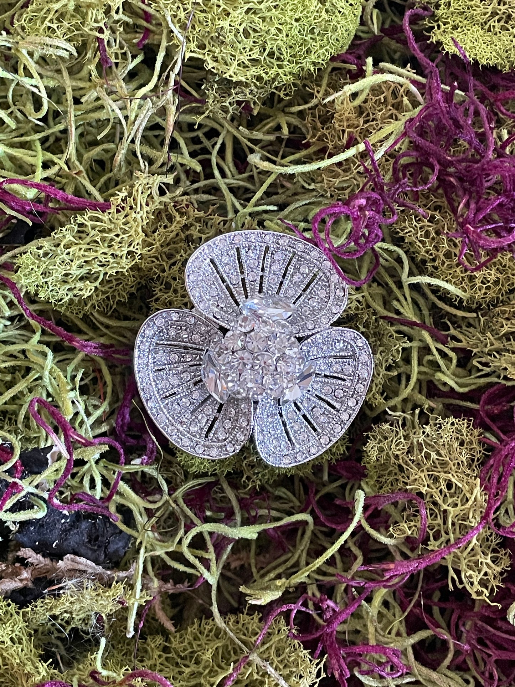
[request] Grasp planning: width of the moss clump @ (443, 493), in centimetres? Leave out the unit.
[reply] 2.4
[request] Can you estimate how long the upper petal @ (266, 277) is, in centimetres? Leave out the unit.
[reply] 3.5
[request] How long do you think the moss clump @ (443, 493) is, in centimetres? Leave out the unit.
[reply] 4.1
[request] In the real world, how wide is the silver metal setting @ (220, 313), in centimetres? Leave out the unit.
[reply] 5.0
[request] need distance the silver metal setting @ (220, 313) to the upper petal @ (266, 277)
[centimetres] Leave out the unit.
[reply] 1.3
